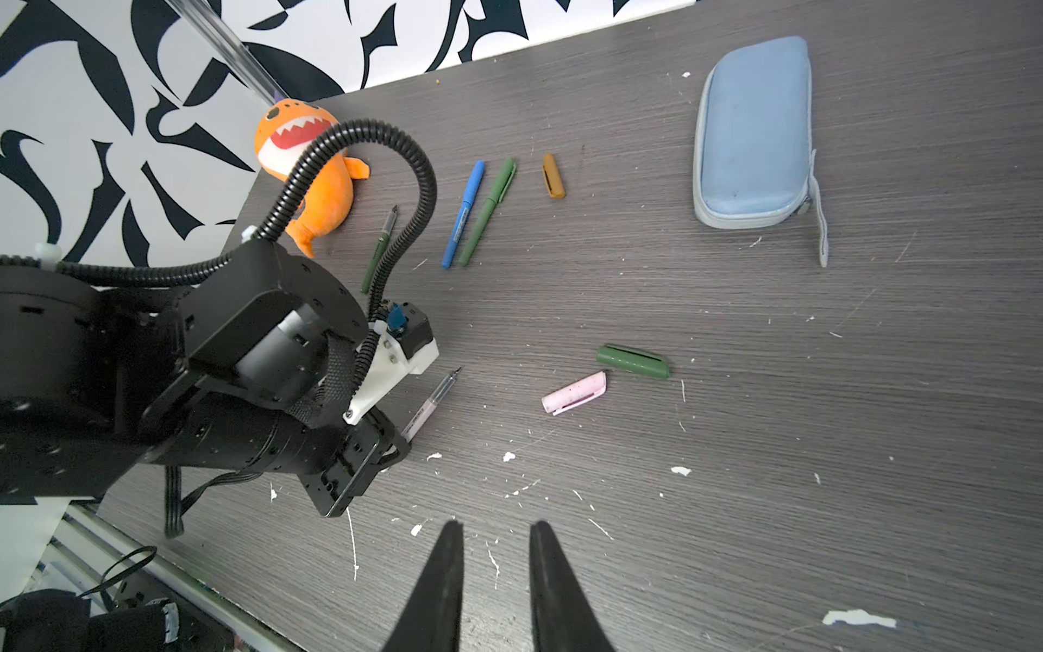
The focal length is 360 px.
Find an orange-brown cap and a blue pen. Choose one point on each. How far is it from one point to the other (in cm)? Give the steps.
Orange-brown cap: at (553, 175), depth ≈ 40.4 cm
Blue pen: at (464, 212), depth ≈ 43.8 cm
Gap across the image ≈ 10.5 cm
Depth gap = 43.8 - 40.4 = 3.4 cm
Distance = √(gap across the image² + depth gap²) = √(10.5² + 3.4²) = 11.0 cm
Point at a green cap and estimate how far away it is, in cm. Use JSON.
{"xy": [632, 362], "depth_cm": 30.4}
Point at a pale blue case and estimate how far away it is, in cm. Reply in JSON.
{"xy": [754, 132], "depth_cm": 30.4}
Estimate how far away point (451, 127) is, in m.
0.523
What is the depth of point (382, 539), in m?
0.341
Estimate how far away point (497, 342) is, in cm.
36.9
